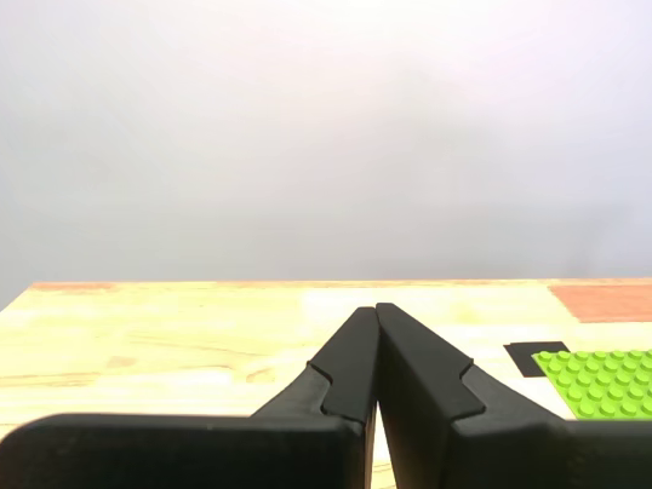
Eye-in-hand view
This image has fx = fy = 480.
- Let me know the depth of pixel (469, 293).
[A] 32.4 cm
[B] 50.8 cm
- B
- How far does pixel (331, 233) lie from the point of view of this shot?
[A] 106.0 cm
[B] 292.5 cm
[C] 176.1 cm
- A
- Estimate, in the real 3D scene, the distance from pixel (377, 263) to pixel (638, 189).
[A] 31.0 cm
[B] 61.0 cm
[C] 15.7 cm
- B
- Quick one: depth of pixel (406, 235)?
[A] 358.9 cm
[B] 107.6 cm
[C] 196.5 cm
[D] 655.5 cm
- B
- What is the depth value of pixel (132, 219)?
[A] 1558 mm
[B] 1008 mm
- B
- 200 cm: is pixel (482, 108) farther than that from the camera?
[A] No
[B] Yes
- A
